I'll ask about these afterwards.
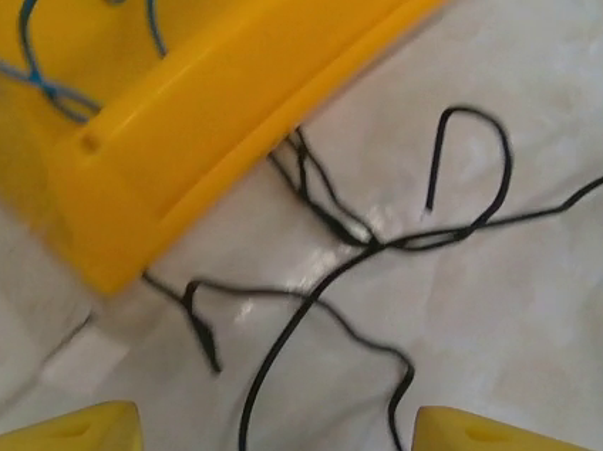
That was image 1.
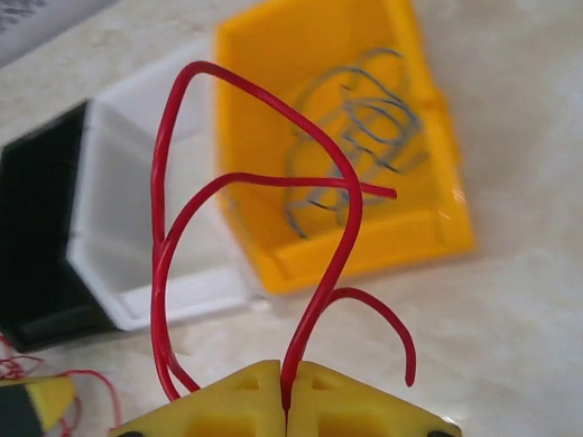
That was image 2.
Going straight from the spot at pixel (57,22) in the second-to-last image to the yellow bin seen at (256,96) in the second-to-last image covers 6.1 cm.
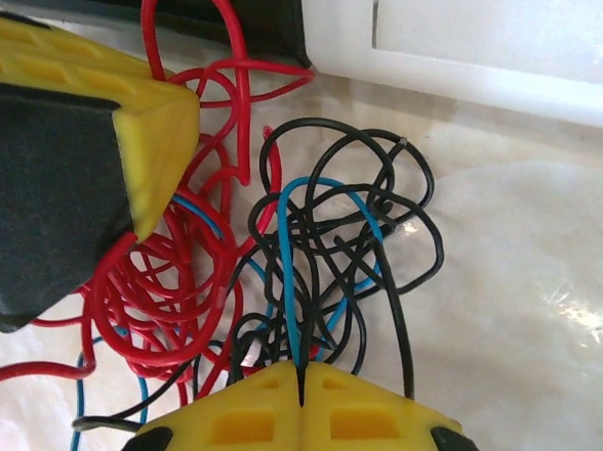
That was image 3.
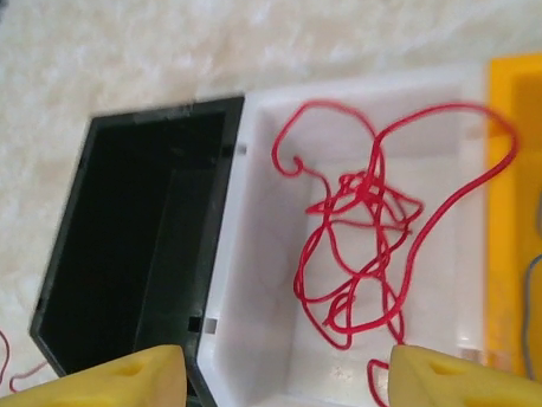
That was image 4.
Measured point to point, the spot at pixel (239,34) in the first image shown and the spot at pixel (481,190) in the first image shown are 8.3 cm apart.
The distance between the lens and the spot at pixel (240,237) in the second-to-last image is 13.1 cm.
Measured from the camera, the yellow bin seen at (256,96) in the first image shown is 10.0 cm away.
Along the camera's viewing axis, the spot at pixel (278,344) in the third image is 11.3 cm out.
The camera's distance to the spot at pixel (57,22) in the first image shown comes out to 12.7 cm.
